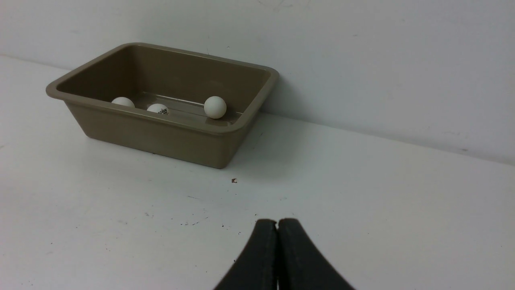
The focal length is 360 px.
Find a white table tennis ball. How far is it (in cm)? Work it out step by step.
Position in the image: (215, 107)
Endpoints: (204, 107), (226, 107)
Span in the image = 226 - 204 = 22 px
Real span ≈ 3.9 cm
Depth = focal length · real span / span in the image = 360 · 3.9 / 22 = 63.8 cm
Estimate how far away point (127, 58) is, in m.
0.679
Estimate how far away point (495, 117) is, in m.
0.579
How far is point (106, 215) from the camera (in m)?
0.461
